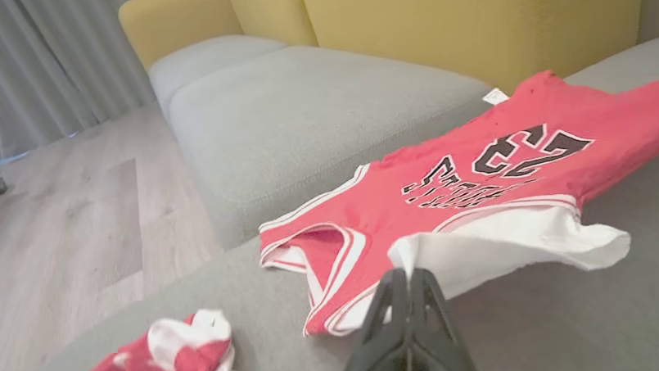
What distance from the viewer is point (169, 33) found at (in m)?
2.539

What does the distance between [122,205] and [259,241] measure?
4.838ft

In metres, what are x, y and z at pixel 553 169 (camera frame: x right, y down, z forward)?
(0.186, -0.014, 0.311)

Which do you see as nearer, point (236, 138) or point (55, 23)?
point (236, 138)

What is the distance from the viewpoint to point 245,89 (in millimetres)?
1114

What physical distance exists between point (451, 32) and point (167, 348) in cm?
79.5

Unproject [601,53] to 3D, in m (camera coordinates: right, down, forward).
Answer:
(0.523, -0.261, 0.715)

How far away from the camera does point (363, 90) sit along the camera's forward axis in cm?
83.4

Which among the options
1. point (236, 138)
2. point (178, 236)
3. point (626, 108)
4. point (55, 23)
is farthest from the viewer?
point (55, 23)

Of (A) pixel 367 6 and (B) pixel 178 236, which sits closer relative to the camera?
(A) pixel 367 6

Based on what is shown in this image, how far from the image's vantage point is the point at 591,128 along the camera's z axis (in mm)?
348

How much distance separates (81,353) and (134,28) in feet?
8.194

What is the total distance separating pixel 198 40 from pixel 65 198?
3.776ft

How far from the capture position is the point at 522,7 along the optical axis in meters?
0.656

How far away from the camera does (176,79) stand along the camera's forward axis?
1.745 metres

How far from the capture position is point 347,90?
0.860 m

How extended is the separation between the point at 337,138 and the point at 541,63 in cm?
39.2

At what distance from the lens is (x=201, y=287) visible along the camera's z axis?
410mm

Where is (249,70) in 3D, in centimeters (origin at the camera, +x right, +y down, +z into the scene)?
(-23.5, -34.6, 129.9)

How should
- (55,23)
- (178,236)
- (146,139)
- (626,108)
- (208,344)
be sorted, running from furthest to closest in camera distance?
(55,23), (146,139), (178,236), (626,108), (208,344)

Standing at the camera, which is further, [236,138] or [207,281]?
[236,138]

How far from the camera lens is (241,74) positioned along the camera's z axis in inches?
50.84

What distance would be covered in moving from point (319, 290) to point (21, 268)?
63.78 inches
